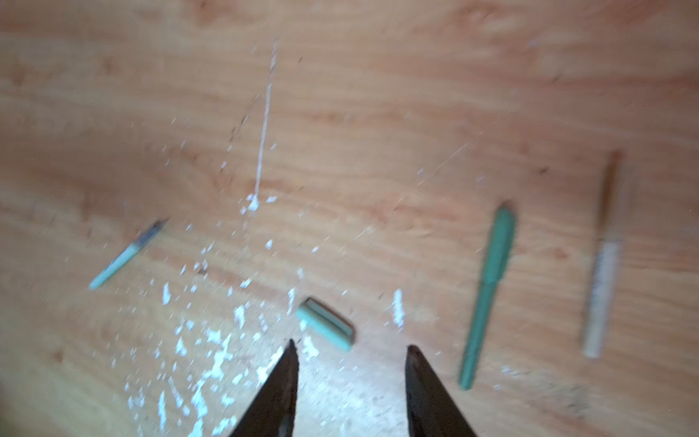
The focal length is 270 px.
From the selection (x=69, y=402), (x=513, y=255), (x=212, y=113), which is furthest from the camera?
(x=69, y=402)

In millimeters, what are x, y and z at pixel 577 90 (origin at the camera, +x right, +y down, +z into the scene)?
(186, -98, 214)

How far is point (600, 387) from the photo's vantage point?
0.653ft

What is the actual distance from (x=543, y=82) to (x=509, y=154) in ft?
0.206

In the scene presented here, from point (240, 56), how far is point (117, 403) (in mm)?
390

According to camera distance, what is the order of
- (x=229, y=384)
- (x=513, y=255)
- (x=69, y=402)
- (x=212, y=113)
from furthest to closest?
(x=69, y=402)
(x=212, y=113)
(x=229, y=384)
(x=513, y=255)

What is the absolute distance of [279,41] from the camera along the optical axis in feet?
0.954

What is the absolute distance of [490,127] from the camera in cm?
22.9

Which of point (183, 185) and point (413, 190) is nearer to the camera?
point (413, 190)

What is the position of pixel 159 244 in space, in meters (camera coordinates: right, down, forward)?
(-0.218, 0.027, 0.312)

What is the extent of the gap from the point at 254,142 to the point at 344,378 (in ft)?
0.775

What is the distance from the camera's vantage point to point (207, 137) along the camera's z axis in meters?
0.307

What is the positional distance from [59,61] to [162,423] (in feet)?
1.592

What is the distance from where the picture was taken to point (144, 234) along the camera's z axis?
31.1cm

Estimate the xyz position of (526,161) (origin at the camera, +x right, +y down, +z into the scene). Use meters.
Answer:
(0.147, -0.044, 0.220)

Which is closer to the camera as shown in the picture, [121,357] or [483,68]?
[483,68]

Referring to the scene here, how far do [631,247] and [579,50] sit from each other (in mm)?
151

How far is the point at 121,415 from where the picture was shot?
0.308 metres

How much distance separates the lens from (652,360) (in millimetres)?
192

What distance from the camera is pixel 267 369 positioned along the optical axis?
0.876 feet

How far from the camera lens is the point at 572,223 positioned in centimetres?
21.0

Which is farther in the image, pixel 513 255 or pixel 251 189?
pixel 251 189

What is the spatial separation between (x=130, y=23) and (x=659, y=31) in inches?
22.42
